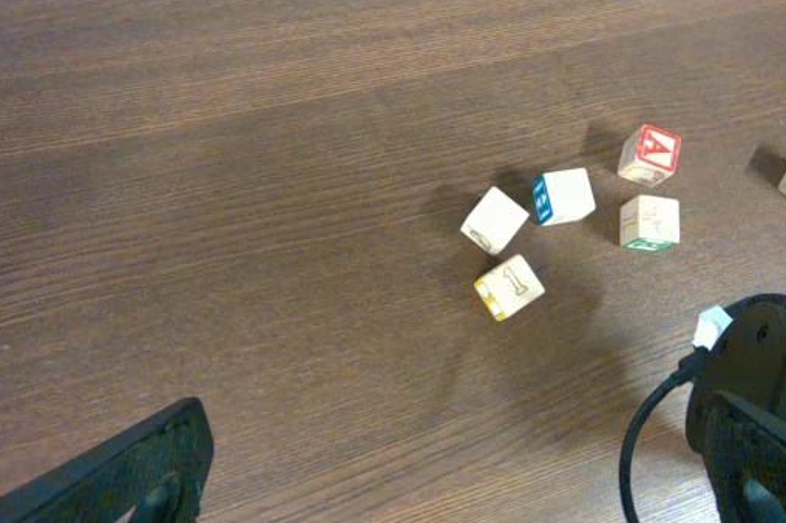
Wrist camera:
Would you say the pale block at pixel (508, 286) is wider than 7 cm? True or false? false
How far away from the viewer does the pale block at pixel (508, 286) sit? I'd say 31 cm.
